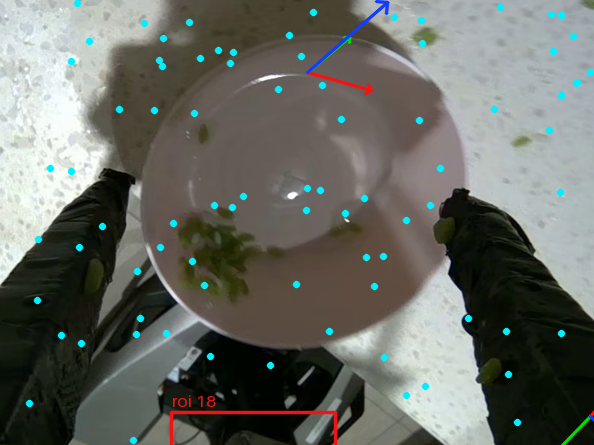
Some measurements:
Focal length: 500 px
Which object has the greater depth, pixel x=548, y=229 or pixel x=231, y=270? Pixel x=548, y=229.
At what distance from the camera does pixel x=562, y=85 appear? Approximately 9.4 inches.
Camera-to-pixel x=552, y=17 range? Approximately 8.9 inches.
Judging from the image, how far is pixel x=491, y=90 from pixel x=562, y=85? Approximately 1.3 inches.
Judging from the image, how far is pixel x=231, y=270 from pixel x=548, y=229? Approximately 6.6 inches.
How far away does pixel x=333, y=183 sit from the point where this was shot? Approximately 8.7 inches.
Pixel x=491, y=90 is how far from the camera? Approximately 9.2 inches.
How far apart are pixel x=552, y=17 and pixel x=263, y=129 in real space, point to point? Approximately 5.1 inches.
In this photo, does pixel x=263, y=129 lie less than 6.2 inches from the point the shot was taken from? No.
